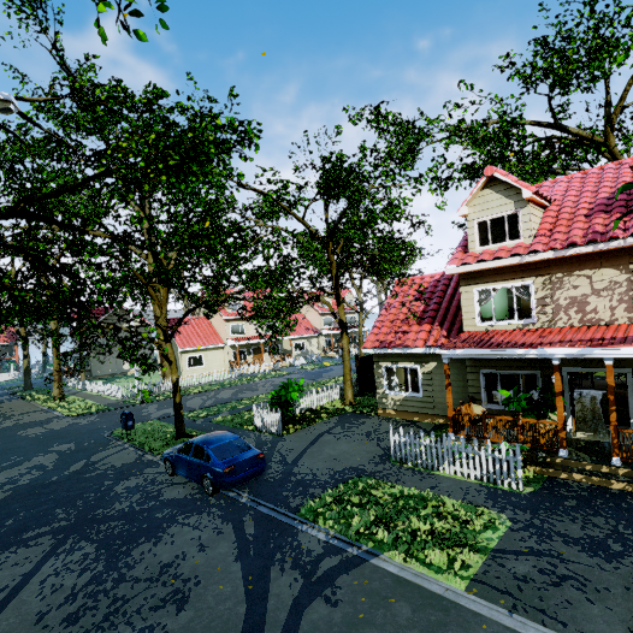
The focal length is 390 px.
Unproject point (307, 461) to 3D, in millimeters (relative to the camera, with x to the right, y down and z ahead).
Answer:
(-301, 5112, 13334)

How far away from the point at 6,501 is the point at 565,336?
18.2m

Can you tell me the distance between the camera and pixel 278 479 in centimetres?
1211

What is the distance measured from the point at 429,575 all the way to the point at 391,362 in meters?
11.1

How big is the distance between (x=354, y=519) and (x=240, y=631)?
12.1 ft

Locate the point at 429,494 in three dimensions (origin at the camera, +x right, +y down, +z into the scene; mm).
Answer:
(2994, 4729, 10008)

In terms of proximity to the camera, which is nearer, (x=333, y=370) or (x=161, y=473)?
(x=161, y=473)

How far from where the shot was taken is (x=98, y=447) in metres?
18.1

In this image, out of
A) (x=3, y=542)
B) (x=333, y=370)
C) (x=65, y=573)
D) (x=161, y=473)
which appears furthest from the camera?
(x=333, y=370)

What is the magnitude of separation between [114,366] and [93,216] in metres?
27.0

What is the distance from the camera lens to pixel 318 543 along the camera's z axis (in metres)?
8.49

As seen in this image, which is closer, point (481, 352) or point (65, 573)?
point (65, 573)

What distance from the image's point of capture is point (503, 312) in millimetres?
17064

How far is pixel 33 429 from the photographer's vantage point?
76.9 feet

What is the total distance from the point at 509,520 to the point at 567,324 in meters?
6.60

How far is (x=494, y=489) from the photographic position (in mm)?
9991

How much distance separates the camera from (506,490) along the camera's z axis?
9.86 m

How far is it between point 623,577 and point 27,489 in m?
17.0

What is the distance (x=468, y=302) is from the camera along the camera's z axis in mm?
14173

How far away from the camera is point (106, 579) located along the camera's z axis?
7855 millimetres

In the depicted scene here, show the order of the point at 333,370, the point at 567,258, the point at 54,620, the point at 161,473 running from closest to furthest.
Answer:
the point at 54,620, the point at 567,258, the point at 161,473, the point at 333,370

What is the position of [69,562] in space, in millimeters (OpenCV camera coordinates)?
(-5574, 5578, 8607)

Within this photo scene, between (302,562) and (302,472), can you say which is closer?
(302,562)
